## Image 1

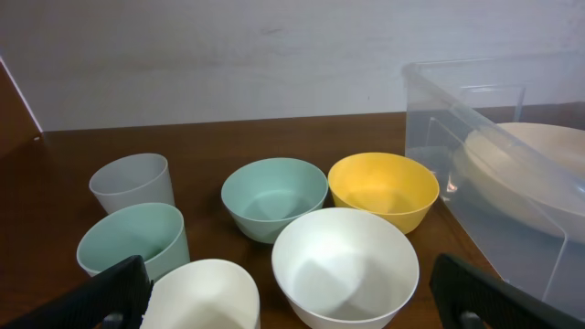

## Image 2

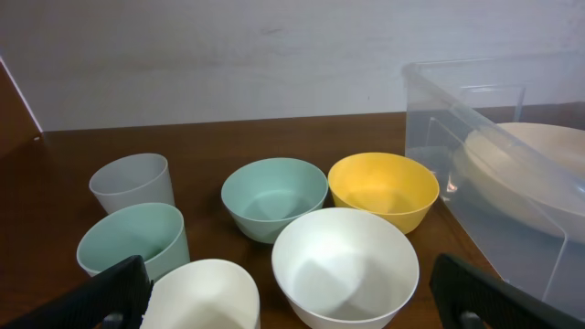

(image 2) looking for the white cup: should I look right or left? left
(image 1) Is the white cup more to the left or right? left
